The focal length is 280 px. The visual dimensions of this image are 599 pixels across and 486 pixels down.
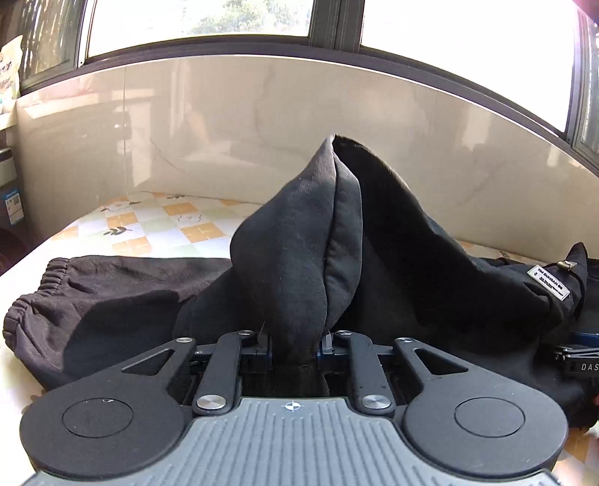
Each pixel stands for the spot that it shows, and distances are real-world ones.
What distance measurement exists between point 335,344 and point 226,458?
0.068 m

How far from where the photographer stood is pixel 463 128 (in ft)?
1.282

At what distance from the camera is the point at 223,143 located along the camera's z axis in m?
0.455

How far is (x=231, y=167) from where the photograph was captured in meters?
0.477

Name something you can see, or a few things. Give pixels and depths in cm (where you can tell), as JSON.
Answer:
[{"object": "black pants", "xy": [300, 239]}, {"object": "bench", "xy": [157, 224], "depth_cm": 37.1}]

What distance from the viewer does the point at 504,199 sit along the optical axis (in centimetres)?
45.1

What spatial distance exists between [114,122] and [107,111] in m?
0.035

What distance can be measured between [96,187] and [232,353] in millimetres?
655

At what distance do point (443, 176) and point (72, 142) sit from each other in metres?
0.815

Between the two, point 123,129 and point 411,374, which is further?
point 123,129

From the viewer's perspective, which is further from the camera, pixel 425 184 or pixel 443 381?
pixel 425 184

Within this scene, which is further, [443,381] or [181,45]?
[181,45]

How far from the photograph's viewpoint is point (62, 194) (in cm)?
53.7

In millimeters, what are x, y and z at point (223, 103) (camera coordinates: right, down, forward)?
(-125, -253, 417)

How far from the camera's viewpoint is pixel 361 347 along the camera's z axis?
0.089 meters

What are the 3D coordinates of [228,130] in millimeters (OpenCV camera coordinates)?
(-118, -209, 442)

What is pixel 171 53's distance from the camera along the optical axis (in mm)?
442

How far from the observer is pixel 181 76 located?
0.394 metres
